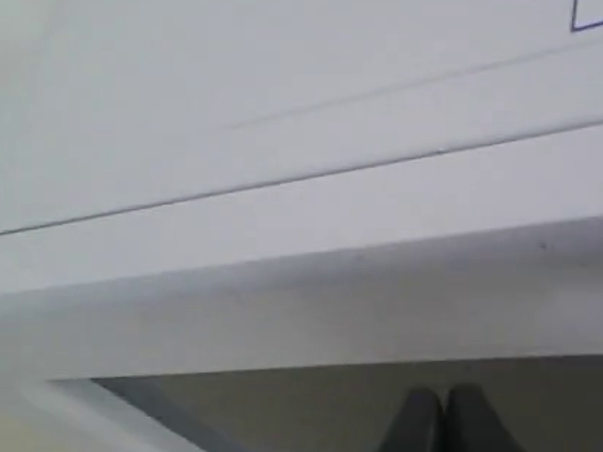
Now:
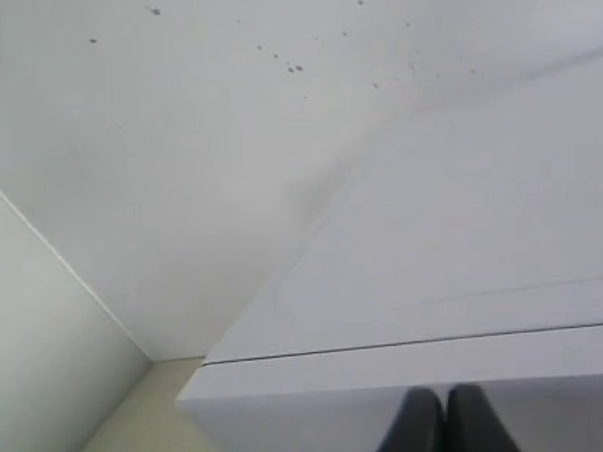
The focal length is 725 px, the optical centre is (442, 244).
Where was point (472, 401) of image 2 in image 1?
on the gripper
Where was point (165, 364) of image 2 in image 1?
out of view
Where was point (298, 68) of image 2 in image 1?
out of view
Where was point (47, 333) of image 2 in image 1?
out of view
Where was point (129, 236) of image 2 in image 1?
out of view
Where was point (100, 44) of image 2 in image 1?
out of view
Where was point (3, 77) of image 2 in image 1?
out of view
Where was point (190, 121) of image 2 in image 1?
out of view
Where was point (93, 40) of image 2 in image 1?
out of view
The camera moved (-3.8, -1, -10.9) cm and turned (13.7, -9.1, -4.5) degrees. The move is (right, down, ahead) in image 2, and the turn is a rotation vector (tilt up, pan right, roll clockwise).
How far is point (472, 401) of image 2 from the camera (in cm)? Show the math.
Same point in image 1: it moves with the camera, so can't triangulate
Depth ≈ 10.9 cm
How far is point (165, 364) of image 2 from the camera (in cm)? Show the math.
Same point in image 1: out of view, so can't triangulate
Depth ≈ 108.9 cm
